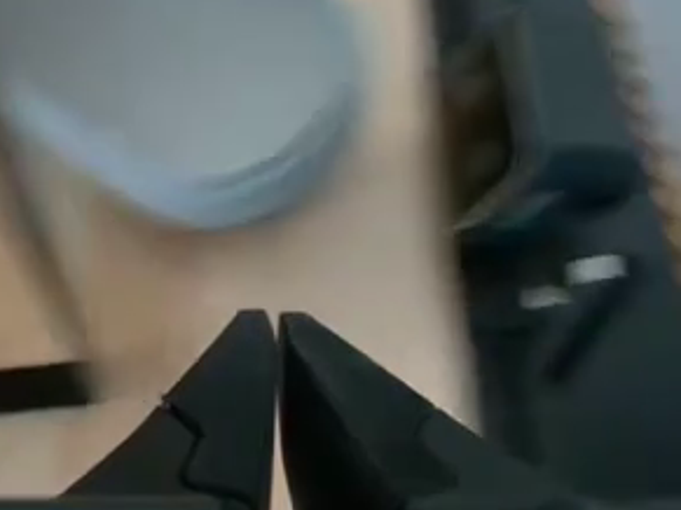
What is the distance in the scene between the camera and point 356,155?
0.710 feet

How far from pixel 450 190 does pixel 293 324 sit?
11.2 centimetres

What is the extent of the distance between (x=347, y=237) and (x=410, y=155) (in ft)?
0.106

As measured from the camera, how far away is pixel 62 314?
183mm

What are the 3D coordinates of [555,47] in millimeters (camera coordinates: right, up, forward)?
(45, 45, 172)

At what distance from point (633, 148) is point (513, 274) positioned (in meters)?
0.043

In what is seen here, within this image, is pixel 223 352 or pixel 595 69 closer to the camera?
pixel 223 352

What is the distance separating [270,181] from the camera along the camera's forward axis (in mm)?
190

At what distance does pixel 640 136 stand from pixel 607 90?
0.012 meters

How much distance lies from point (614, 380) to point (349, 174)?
8.5cm

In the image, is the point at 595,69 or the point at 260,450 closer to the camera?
the point at 260,450

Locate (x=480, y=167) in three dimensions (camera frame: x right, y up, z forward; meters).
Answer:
(0.032, 0.021, 0.186)

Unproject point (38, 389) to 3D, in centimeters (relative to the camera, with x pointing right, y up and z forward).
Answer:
(-7.3, -3.3, 17.5)

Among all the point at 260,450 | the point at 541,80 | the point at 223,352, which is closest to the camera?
the point at 260,450

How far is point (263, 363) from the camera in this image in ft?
0.285

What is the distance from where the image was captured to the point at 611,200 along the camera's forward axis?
171mm

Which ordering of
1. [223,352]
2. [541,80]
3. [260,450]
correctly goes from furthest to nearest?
[541,80], [223,352], [260,450]

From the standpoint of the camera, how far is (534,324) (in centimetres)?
20.4

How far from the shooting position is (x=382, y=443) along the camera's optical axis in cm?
7.0

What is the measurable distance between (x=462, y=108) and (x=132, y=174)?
0.085 metres

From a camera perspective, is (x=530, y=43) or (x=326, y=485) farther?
(x=530, y=43)

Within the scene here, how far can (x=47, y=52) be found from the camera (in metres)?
0.189

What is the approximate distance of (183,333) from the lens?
0.188 m
